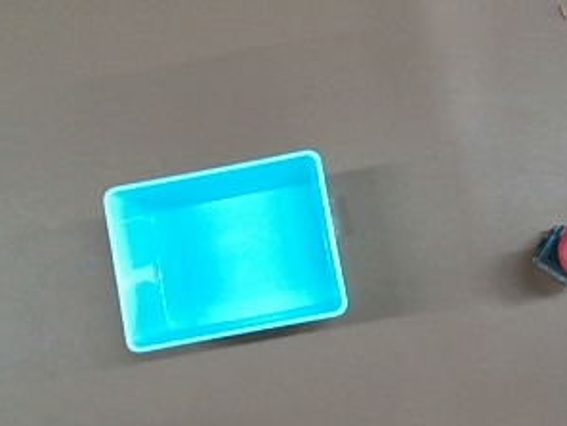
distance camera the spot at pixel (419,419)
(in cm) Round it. That's 52 centimeters.
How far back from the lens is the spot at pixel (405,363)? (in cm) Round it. Roughly 53 centimeters.
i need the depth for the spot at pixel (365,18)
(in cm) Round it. About 56 centimeters from the camera.
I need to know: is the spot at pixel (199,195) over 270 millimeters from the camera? Yes
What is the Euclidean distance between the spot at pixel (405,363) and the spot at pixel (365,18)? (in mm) Roughly 259 millimeters.
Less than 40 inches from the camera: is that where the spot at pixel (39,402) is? Yes
